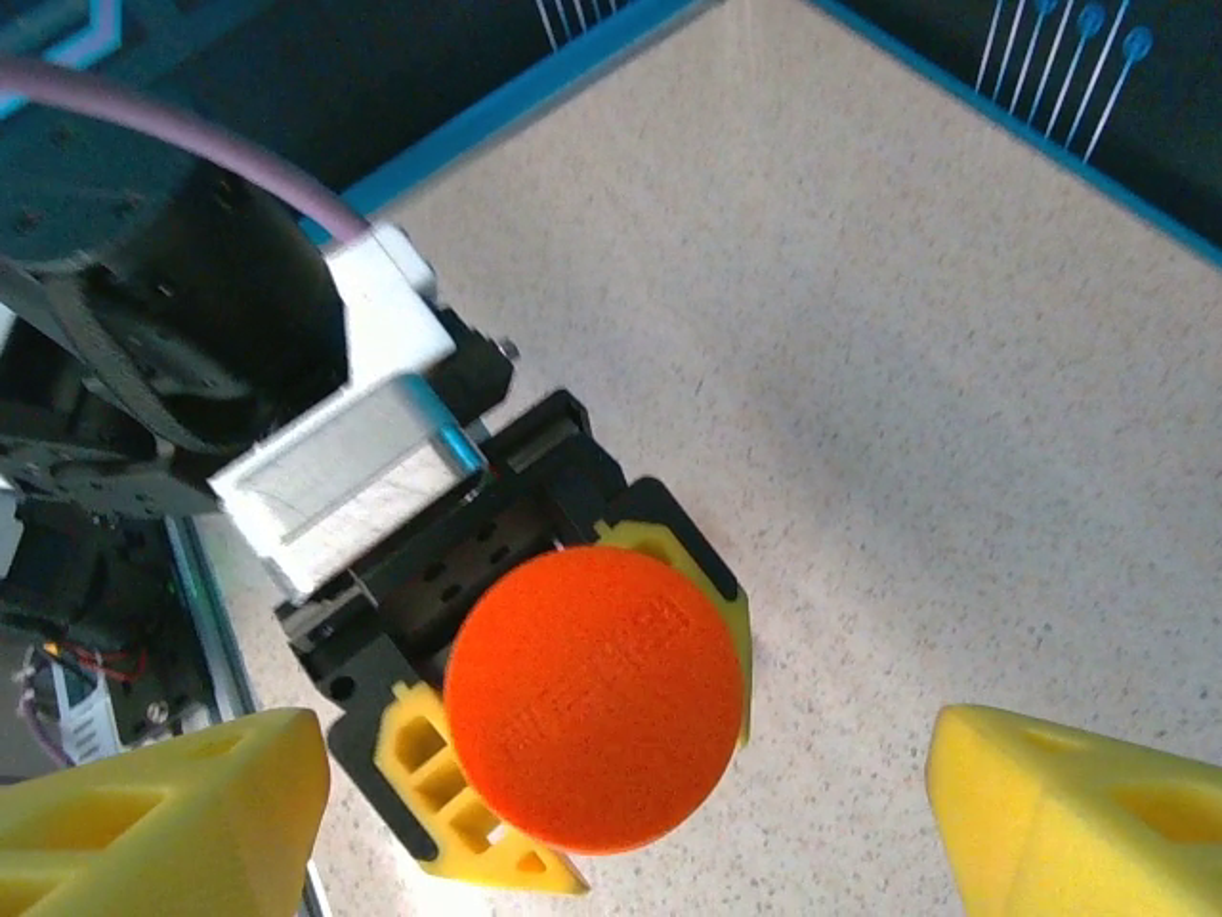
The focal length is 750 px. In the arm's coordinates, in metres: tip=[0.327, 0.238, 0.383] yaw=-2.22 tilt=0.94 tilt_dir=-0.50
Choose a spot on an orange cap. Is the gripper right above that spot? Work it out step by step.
Orange cap: pixel (592, 677)
Going straight down, the gripper lands at: (660, 764)
Error right in the picture ~ -0.010 m
Error up in the picture ~ 0.014 m
Picture right, in the arm's axes = (cos(yaw), sin(yaw)) = (cos(-2.22), sin(-2.22)) = (-0.605, -0.797)
Picture up, in the arm's axes = (-sin(yaw), cos(yaw)) = (0.797, -0.605)
Move = error right * picture right + error up * picture up = -0.010 * (-0.605, -0.797) + 0.014 * (0.797, -0.605) = (0.017, 0.000) m
New position = tip + move = (0.327, 0.238) + (0.017, 0.000) = (0.344, 0.238) m
Distance to move = sqrt(0.017**2 + 0.000**2) = 0.017 m
Lined up (within 0.02 m)? 0.017 < 0.02, so yes
